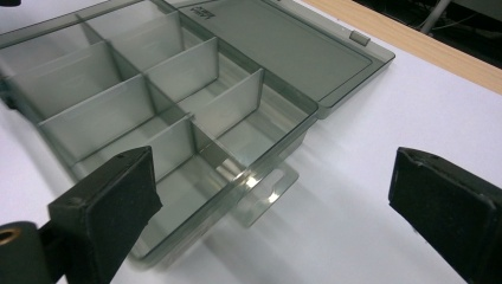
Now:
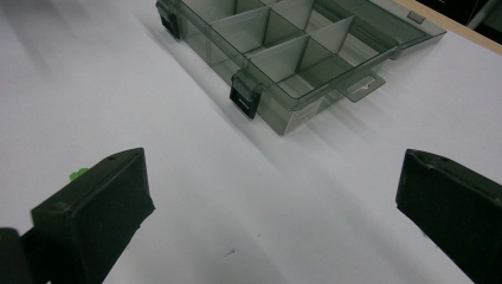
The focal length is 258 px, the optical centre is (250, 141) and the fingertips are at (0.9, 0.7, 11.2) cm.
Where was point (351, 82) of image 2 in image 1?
[245, 189]
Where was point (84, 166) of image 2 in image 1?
out of view
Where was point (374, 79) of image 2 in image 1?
[284, 174]
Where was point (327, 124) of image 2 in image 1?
[231, 235]
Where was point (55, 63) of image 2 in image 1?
out of view
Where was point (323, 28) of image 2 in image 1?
[217, 98]
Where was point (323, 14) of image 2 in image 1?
[235, 62]
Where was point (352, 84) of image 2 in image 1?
[246, 194]
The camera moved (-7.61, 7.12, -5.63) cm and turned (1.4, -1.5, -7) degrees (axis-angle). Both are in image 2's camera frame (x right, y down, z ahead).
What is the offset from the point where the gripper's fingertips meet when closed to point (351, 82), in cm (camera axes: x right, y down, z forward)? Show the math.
In image 1: (245, 189)
Lens distortion: small
With the camera's turn undone = (245, 189) rotated by (-1.4, 1.5, 7) degrees = (246, 195)
Disparity in y = 195 - 82 = 113 px
Pixels from centre = 195 - 141 = 54 px
Depth = (focal length × move down - pixels from centre × move ahead) / disparity = (258 × 7.12 - 54 × (-5.63)) / 113 = (1836.96 - (-304.02)) / 113 = 2140.98 / 113 = 18.9 cm
Right of the camera = (x - centre x) × depth / focal length = (351 - 250) × 18.9 / 258 = 7.4 cm
Down from the camera = (y - centre y) × depth / focal length = (82 - 141) × 18.9 / 258 = -4.3 cm
Offset = (right, down, depth) - fingertips = (7.4, -4.3, 18.9) - (0.9, 0.7, 11.2) = (6.5, -5.0, 7.7) cm
If I closed now, would that point be between the fingertips? no
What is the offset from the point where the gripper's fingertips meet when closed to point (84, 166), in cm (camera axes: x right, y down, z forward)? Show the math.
In image 1: out of view, so can't triangulate
Estimated depth ≈ 16.3 cm
Right of the camera = (x - centre x) × depth / focal length = (84 - 250) × 16.3 / 258 = -10.5 cm
Down from the camera = (y - centre y) × depth / focal length = (166 - 141) × 16.3 / 258 = 1.6 cm
Offset = (right, down, depth) - fingertips = (-10.5, 1.6, 16.3) - (0.9, 0.7, 11.2) = (-11.4, 0.9, 5.1) cm
If I closed now, would that point be between the fingertips? no
